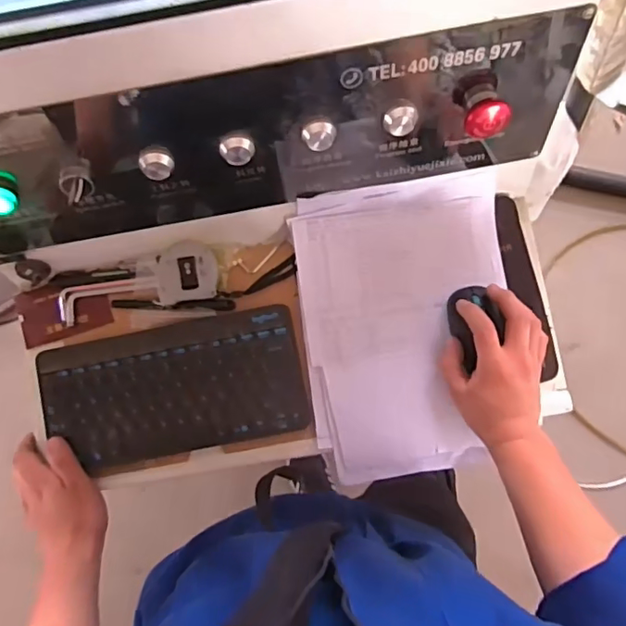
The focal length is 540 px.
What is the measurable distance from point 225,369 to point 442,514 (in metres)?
0.460

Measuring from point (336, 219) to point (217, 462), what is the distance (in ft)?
0.969

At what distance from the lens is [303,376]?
587mm

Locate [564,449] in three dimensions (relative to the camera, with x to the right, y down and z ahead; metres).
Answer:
(0.645, 0.350, 1.378)

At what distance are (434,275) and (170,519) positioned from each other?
1.103 m

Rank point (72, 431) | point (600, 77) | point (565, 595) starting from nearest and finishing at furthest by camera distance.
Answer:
point (565, 595) < point (600, 77) < point (72, 431)

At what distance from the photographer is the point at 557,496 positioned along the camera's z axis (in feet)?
1.612

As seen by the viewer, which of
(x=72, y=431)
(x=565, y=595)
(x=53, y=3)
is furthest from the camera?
(x=72, y=431)

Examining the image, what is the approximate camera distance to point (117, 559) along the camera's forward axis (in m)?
1.336

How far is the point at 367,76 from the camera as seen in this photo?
432 mm

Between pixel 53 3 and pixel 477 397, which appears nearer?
pixel 53 3

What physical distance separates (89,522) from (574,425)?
123.4cm

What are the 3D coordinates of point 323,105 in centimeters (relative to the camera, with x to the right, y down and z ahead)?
(0.9, -17.4, 44.9)

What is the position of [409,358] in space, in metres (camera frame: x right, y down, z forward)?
(0.106, 0.050, 0.588)

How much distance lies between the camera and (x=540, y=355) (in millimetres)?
551

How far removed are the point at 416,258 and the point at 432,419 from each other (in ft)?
0.573

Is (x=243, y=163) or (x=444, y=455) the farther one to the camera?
(x=444, y=455)

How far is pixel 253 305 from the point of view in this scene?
0.601m

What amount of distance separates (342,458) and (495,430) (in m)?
0.162

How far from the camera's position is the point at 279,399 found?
0.576 m

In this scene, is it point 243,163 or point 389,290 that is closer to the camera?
point 243,163

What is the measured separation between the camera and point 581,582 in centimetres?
42.2

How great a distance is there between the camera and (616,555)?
0.416 m
